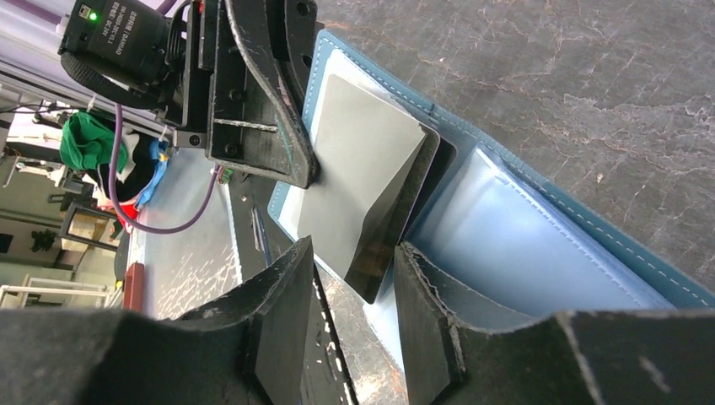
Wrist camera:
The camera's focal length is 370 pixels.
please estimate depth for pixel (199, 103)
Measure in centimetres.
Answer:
That's 20.9 cm.
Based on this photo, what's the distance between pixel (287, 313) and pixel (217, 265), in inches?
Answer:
approx 18.0 in
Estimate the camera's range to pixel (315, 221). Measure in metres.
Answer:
About 0.165 m.
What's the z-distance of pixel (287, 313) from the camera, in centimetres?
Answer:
Pixel (287, 313) sits about 9.2 cm away.
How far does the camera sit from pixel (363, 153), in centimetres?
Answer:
Around 13.6 cm.
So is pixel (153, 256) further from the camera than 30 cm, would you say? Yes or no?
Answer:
yes
